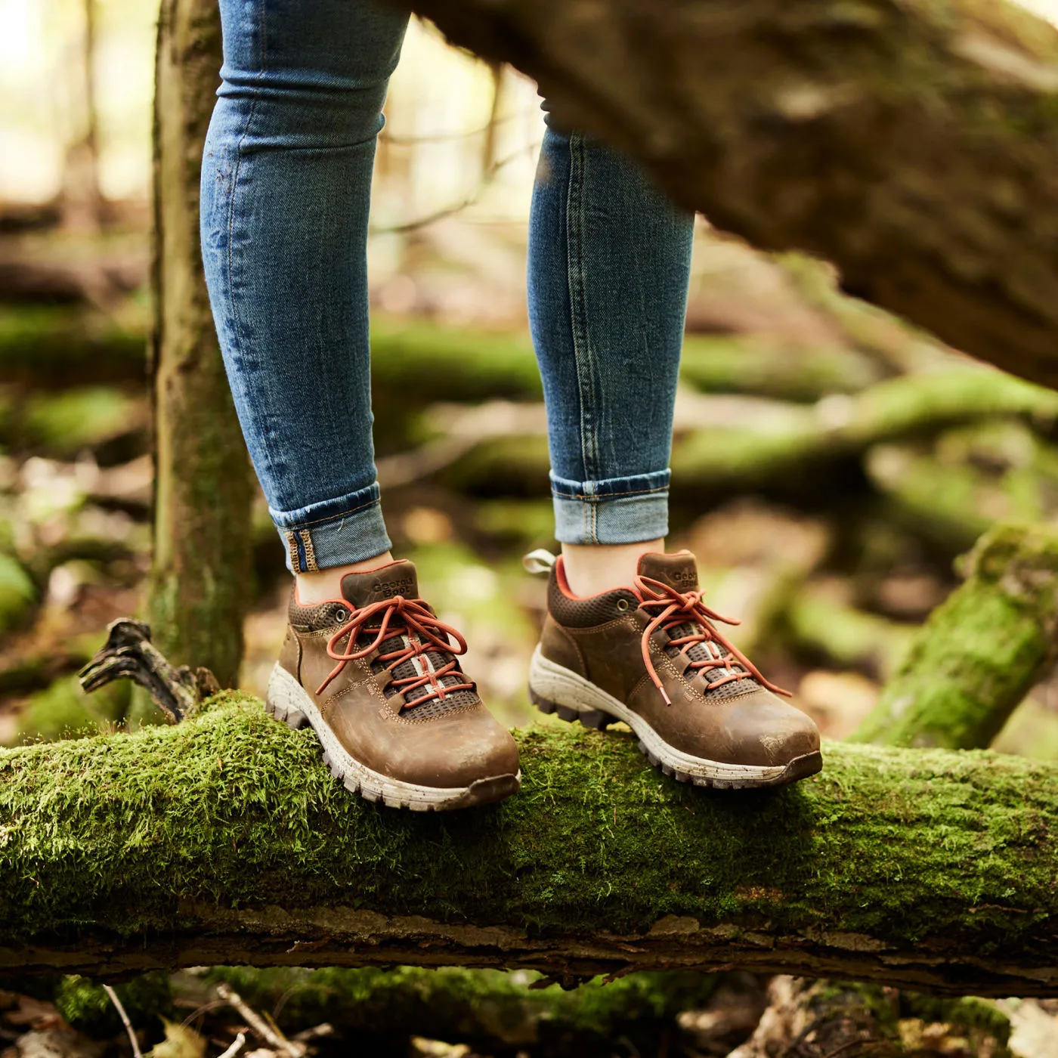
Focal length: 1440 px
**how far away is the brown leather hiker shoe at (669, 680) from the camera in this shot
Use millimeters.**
around 1082 millimeters

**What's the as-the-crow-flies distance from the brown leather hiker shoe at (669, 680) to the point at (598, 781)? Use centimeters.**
around 9.3 centimeters

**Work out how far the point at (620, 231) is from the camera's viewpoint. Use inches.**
around 42.1 inches

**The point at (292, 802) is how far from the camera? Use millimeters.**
around 1022 millimeters

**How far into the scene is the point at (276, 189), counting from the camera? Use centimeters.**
around 98.1 centimeters

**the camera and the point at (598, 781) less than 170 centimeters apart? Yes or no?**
yes

